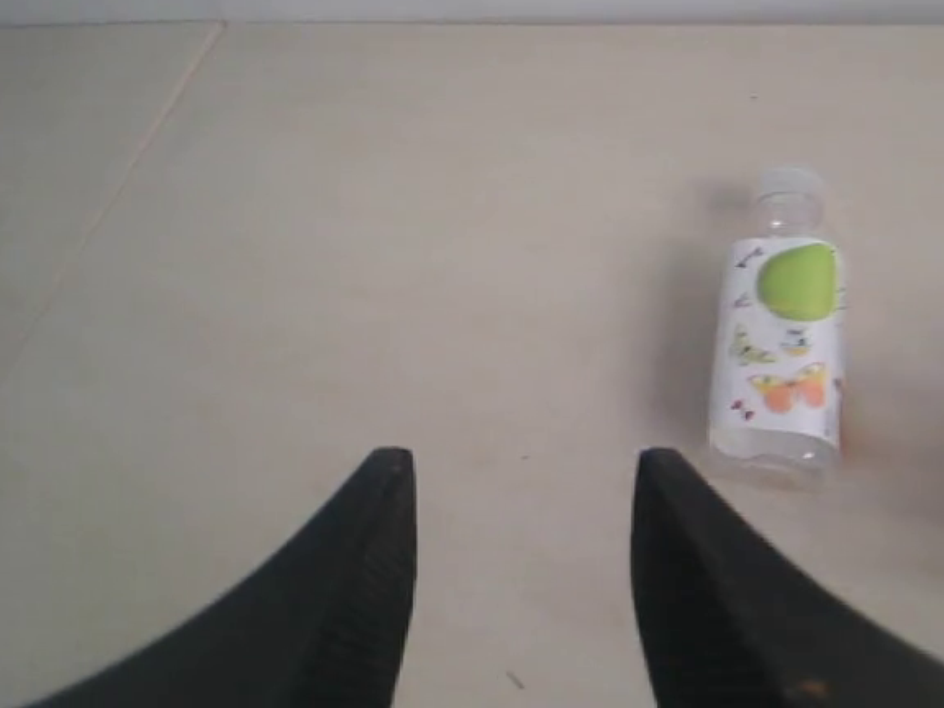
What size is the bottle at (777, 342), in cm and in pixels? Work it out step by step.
Physical size ~ 17.6 cm
Opposite edges: (772, 470), (786, 167)
Size in the image = sqrt((786 - 772)**2 + (470 - 167)**2) = 303 px
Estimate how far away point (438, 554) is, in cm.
50.8
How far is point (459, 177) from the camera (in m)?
0.658
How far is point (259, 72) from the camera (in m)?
0.853
